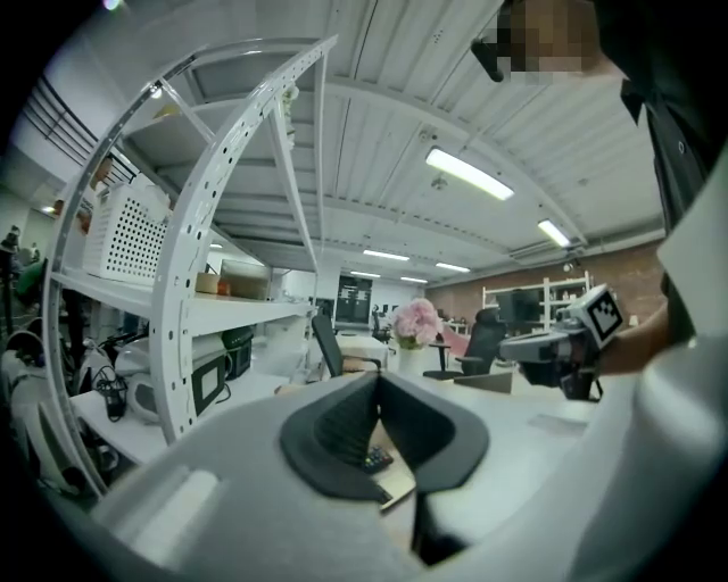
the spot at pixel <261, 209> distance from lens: 0.67 m
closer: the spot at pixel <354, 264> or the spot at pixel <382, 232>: the spot at pixel <382, 232>
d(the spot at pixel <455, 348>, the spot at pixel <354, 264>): 3.50 m
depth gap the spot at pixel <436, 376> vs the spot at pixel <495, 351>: 0.27 m
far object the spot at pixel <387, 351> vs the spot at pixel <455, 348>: the spot at pixel <455, 348>
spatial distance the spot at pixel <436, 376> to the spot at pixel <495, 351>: 0.59 m
